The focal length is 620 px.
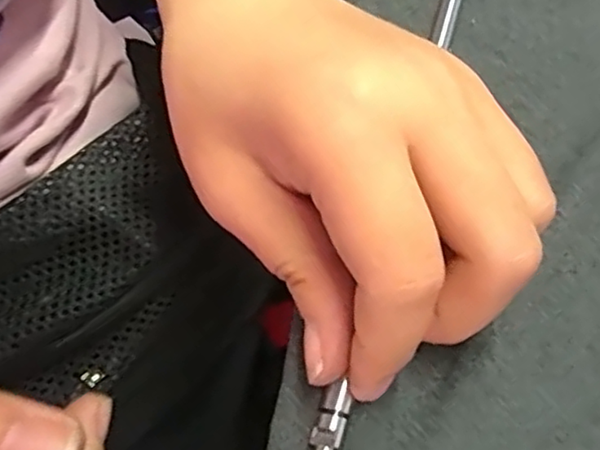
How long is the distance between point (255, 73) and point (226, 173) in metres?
0.026

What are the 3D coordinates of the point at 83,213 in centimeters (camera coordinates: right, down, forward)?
(-8.3, -0.6, 27.8)

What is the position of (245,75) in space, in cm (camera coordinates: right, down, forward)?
(-1.1, -3.3, 14.0)

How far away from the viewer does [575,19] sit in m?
0.207

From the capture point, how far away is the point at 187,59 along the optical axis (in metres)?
0.155

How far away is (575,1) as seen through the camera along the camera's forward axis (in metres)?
0.210

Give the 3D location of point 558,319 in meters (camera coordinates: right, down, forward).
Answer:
(0.071, 0.026, 0.162)

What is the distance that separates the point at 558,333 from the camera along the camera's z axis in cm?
16.1

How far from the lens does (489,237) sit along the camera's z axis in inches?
4.97

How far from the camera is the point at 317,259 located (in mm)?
150

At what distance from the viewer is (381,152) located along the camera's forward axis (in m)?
0.126

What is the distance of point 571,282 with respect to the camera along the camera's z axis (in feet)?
0.544

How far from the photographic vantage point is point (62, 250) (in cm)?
27.8
